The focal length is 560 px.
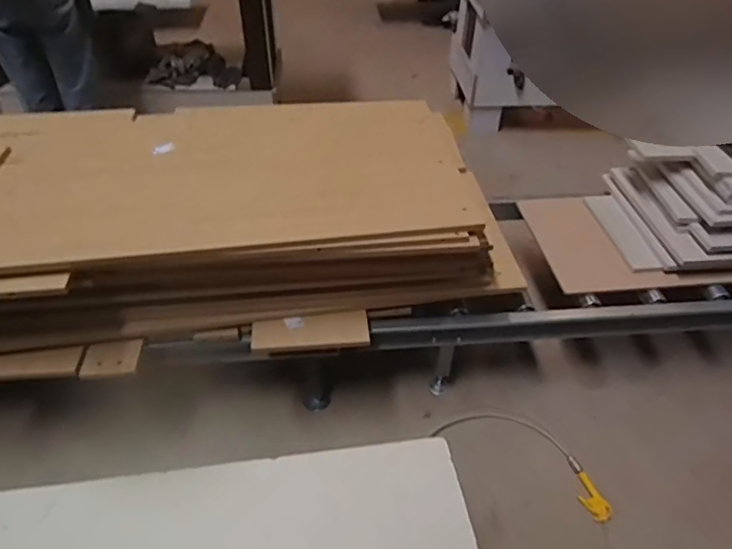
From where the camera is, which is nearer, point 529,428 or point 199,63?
point 529,428

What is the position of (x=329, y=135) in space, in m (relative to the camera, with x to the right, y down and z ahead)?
(-0.109, -0.411, 1.673)

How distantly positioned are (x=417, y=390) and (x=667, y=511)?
74.0 centimetres

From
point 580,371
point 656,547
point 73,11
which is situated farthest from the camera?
point 73,11

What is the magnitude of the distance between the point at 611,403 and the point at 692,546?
1.359 ft

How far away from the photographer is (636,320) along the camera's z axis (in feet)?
5.385

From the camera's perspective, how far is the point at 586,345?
186.0cm

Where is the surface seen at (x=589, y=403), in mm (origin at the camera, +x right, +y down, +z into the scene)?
(668, 384, 1647)

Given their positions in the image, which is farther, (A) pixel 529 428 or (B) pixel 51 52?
(B) pixel 51 52

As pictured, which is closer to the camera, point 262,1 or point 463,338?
point 463,338

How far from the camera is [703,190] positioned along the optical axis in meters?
1.697

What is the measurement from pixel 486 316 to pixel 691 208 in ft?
2.439

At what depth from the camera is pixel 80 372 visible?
1305 mm

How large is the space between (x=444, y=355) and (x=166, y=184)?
90.2cm

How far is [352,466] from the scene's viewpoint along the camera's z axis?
0.666 meters

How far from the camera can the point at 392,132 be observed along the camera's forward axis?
164.3 cm

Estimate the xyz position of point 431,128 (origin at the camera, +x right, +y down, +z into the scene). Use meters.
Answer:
(0.189, -0.419, 1.634)

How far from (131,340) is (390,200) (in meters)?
0.751

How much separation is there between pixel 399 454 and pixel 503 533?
902mm

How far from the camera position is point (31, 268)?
3.909 feet

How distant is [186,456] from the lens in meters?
1.371

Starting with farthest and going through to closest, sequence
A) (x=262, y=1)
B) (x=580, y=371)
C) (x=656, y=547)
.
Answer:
(x=262, y=1) → (x=580, y=371) → (x=656, y=547)

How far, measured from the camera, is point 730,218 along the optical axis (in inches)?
64.22
